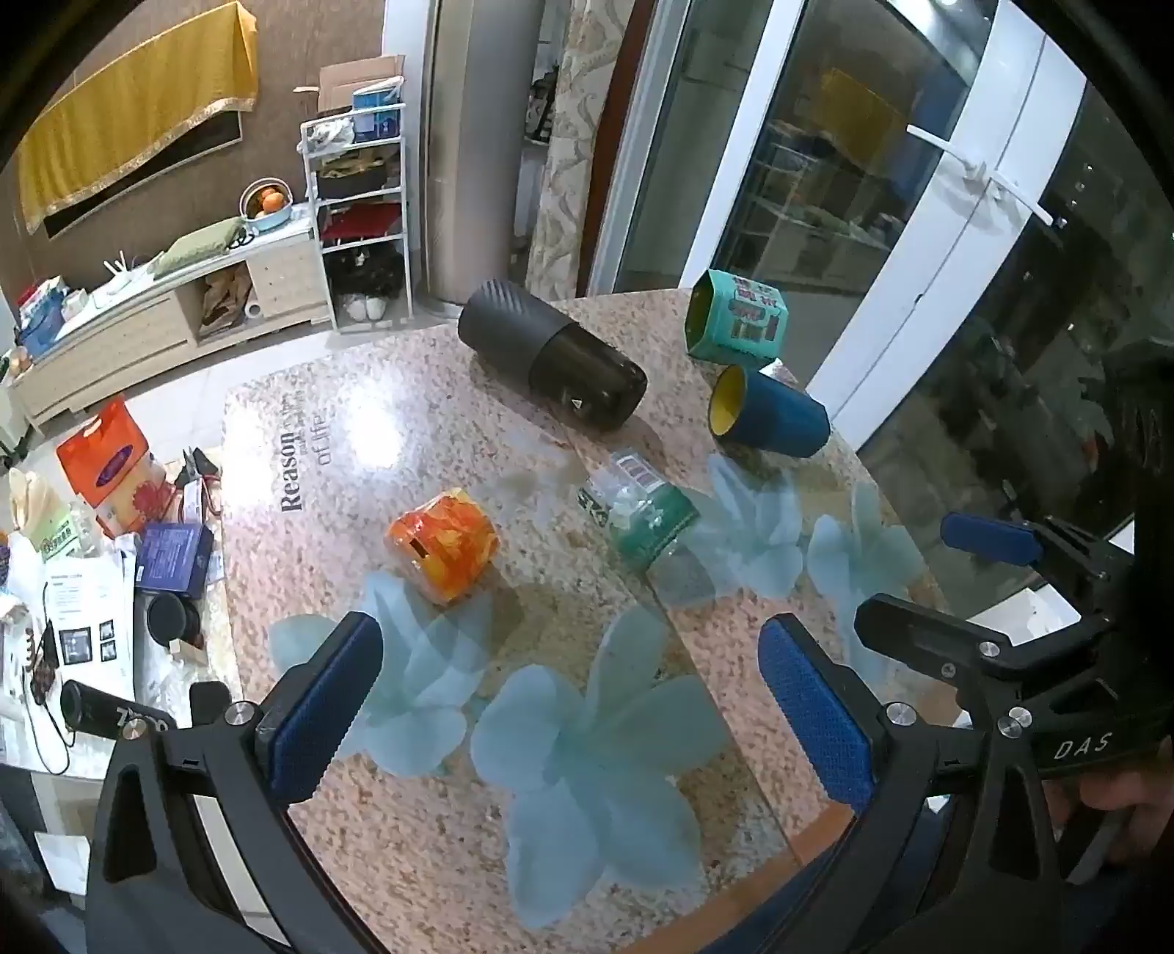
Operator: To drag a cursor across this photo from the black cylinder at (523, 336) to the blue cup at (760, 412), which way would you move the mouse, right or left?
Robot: Right
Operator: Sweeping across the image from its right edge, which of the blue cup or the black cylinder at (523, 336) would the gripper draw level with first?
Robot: The blue cup
